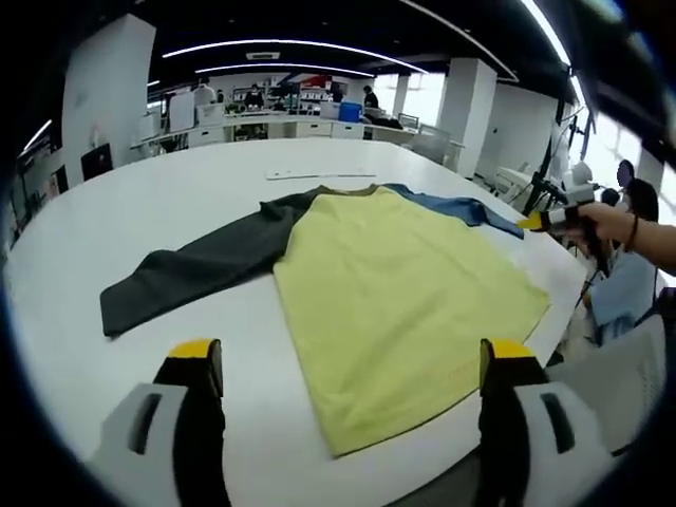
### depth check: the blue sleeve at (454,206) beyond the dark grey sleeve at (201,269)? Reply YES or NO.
YES.

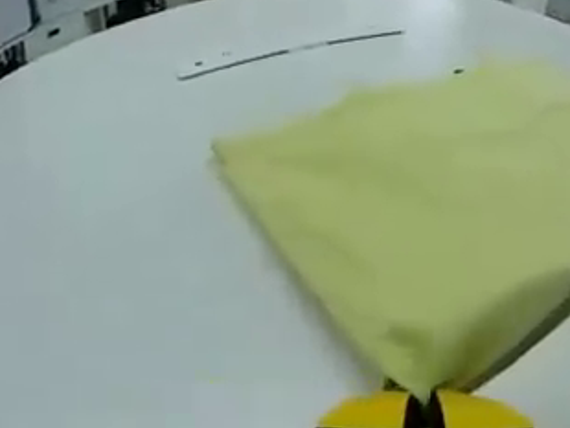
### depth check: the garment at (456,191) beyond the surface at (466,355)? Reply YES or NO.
YES.

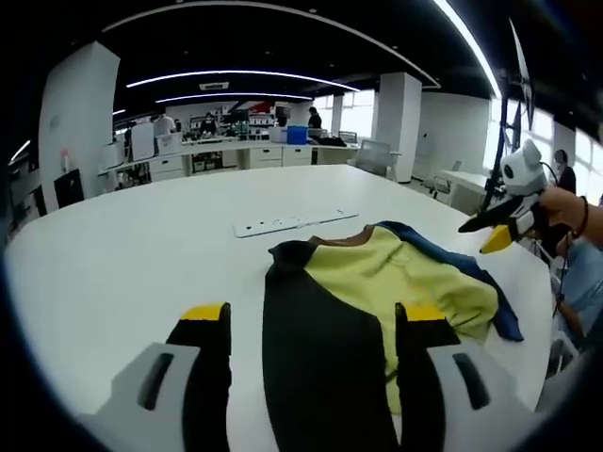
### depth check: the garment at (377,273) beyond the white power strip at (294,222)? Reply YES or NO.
NO.

